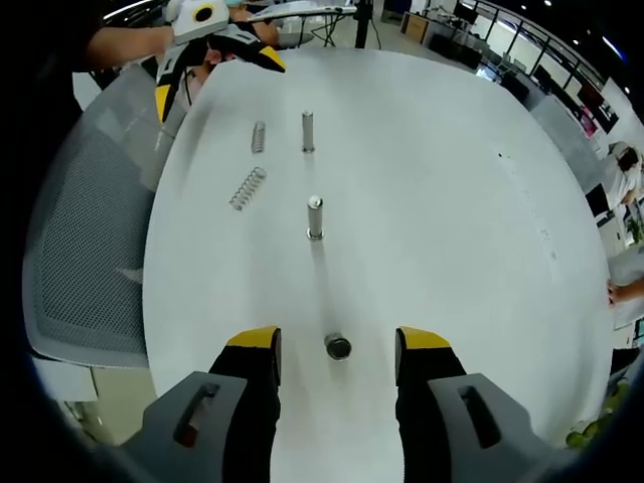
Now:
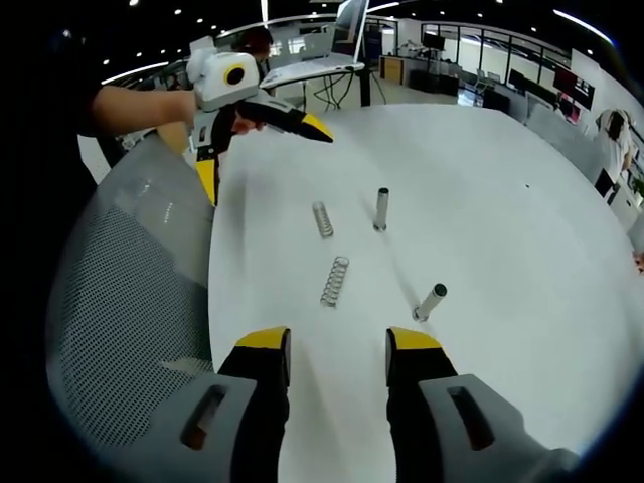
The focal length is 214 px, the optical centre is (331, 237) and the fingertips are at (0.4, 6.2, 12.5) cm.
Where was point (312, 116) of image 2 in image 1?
[272, 48]
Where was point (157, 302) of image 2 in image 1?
[119, 212]
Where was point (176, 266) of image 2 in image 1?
[139, 178]
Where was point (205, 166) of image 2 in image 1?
[162, 90]
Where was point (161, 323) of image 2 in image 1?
[120, 232]
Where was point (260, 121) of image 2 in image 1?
[227, 52]
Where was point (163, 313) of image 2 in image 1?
[122, 223]
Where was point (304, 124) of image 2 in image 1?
[261, 55]
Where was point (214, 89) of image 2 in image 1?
[184, 25]
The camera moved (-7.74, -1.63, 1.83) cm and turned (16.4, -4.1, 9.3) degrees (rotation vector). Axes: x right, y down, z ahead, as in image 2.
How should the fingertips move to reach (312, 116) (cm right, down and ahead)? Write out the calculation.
Same point in image 1: (272, 48)
Lens distortion: too large to triangulate
Depth ≈ 23.8 cm
Right of the camera ≈ -2.3 cm
Down from the camera ≈ -15.3 cm
Offset = (right, down, depth) - fingertips = (-2.3, -15.3, 23.8) - (0.4, 6.2, 12.5) = (-2.7, -21.5, 11.3) cm
Between the fingers? no
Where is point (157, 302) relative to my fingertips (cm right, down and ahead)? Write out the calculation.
Same point in image 1: (119, 212)
Lens distortion: too large to triangulate
Depth ≈ 16.8 cm
Right of the camera ≈ -19.0 cm
Down from the camera ≈ 7.1 cm
Offset = (right, down, depth) - fingertips = (-19.0, 7.1, 16.8) - (0.4, 6.2, 12.5) = (-19.4, 0.9, 4.3) cm
Between the fingers? no
